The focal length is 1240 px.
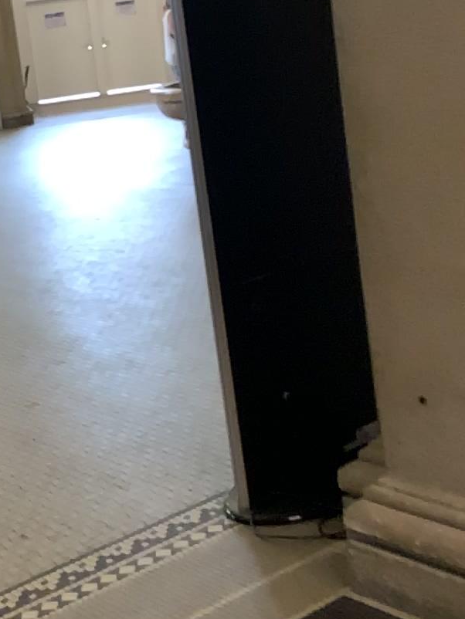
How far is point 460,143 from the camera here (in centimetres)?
266

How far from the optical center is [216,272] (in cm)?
342

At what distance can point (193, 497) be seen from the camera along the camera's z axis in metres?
3.84

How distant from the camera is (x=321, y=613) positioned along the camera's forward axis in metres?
3.07

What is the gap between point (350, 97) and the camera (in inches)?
111

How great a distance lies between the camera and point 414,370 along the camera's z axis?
294cm

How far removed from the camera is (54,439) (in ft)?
14.5

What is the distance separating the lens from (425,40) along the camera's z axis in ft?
8.70
